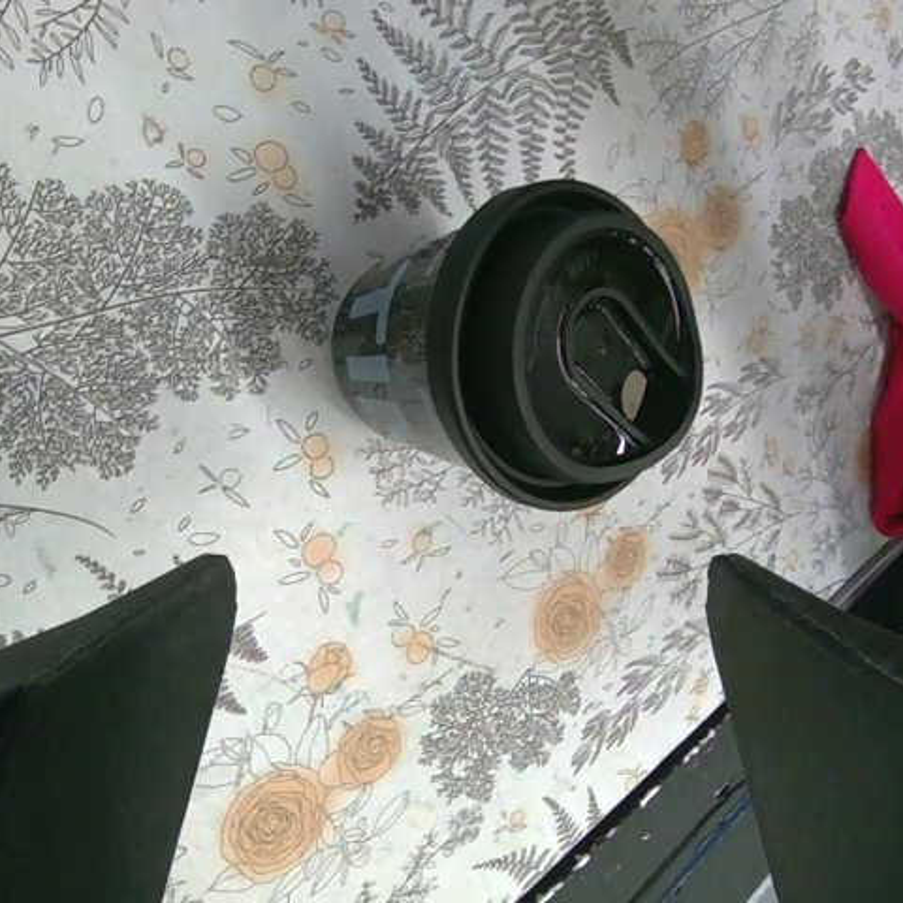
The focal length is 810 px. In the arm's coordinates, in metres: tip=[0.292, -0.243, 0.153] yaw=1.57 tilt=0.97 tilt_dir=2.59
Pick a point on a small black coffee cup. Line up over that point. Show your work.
Small black coffee cup: at (518, 348)
Going straight down, the gripper lands at: (214, 484)
Gap right in the image ≈ 0.036 m
Gap up in the image ≈ 0.040 m
Image right, in the arm's axes = (cos(yaw), sin(yaw)) = (cos(1.57), sin(1.57)) = (0.001, 1.000)
Image up, in the arm's axes = (-sin(yaw), cos(yaw)) = (-1.000, 0.001)
Move = gap right × image right + gap up × image up = 0.036 × (0.001, 1.000) + 0.040 × (-1.000, 0.001) = (-0.040, 0.036) m
New position = tip + move = (0.292, -0.243) + (-0.040, 0.036) = (0.252, -0.207) m
Length of the move = √((-0.040)² + 0.036²) = 0.054 m
Lined up before moving (within 0.02 m)? 0.054 ≥ 0.02, so no
